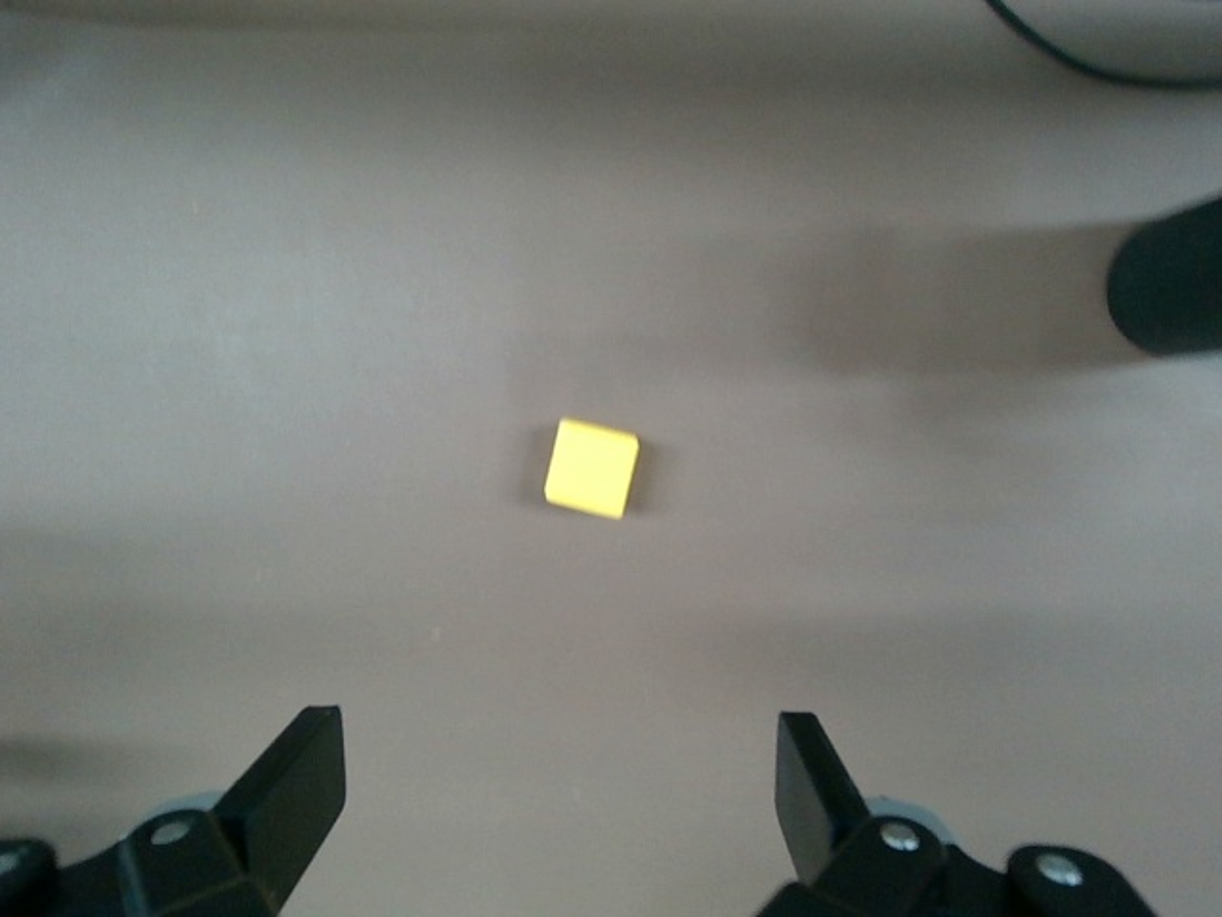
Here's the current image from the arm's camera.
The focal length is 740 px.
Is the yellow block seen at 592,467's width under 3 centimetres?
=> Nope
